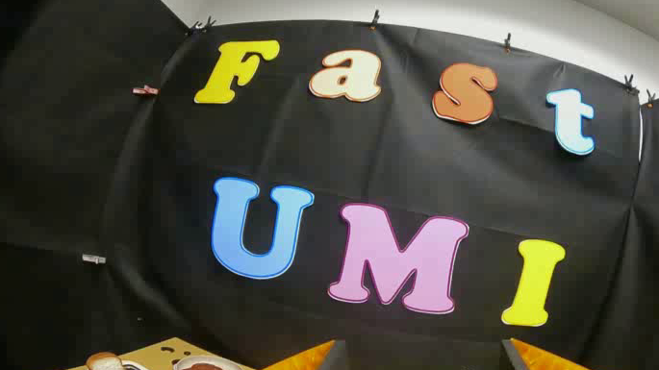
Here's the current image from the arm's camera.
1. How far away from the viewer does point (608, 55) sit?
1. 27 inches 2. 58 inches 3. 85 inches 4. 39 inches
4.
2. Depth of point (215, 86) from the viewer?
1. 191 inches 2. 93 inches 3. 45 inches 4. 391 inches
3.
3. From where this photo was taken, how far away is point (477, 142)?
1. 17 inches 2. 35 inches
2.
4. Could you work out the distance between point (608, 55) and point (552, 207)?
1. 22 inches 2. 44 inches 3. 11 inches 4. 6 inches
2.
